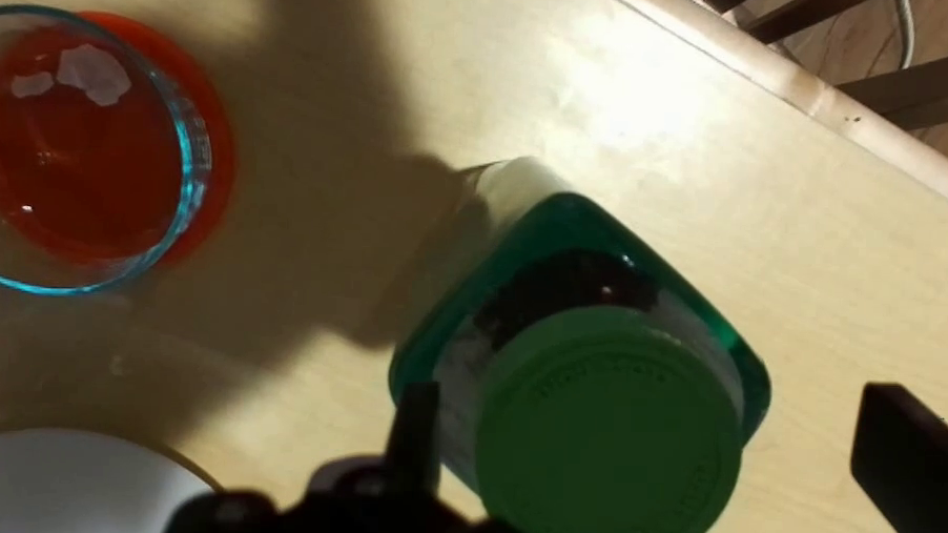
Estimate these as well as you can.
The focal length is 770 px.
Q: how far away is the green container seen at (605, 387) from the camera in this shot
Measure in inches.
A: About 6.1 inches.
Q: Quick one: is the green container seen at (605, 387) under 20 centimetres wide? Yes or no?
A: Yes.
